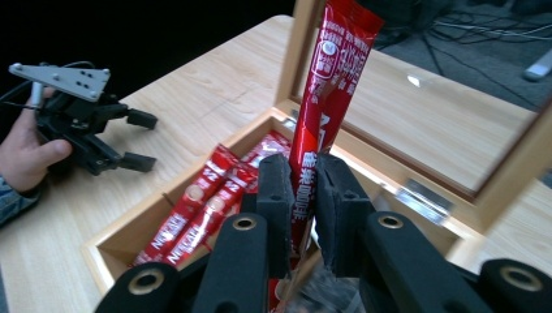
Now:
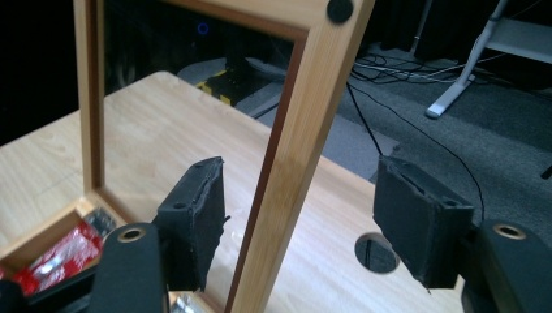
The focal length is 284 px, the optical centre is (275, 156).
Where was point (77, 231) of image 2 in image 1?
[270, 138]
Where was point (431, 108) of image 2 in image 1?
[531, 69]
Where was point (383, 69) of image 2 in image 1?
[470, 28]
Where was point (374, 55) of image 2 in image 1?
[458, 12]
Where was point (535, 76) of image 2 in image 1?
out of view
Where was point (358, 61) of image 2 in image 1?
[439, 20]
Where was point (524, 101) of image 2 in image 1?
out of view
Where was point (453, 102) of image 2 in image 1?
out of view
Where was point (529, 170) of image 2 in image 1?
out of view
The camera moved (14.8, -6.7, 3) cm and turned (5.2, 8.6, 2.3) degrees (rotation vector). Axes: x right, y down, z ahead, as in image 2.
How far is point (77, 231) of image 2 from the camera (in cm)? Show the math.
In image 1: (270, 138)
Lens distortion: small
Without the rotation = (270, 138) rotated by (-5.2, -8.6, -2.3) degrees = (227, 165)
Parallax in x = 227 − 77 = 150 px
Pixels from centre = 227 − 275 = -48 px
Depth = (focal length × move right − pixels from centre × move ahead) / parallax = (284 × 14.8 − (-48) × 3) / 150 = (4203.2 − (-144)) / 150 = 4347.2 / 150 = 29.0 cm
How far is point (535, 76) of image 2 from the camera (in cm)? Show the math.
In image 1: out of view, so can't triangulate
Estimated depth ≈ 157.2 cm
